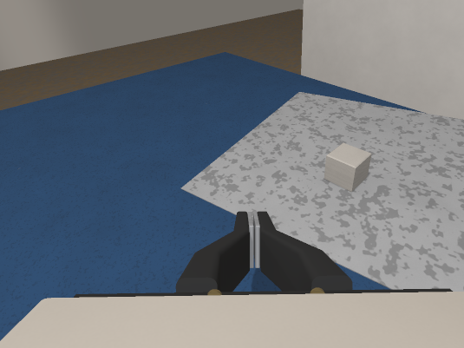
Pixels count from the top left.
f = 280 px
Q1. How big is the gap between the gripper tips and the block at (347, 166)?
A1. Straight-line range from the fingertips to the block at (347, 166): 13.8cm.

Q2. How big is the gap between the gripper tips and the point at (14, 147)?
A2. Straight-line range from the fingertips to the point at (14, 147): 41.6cm.

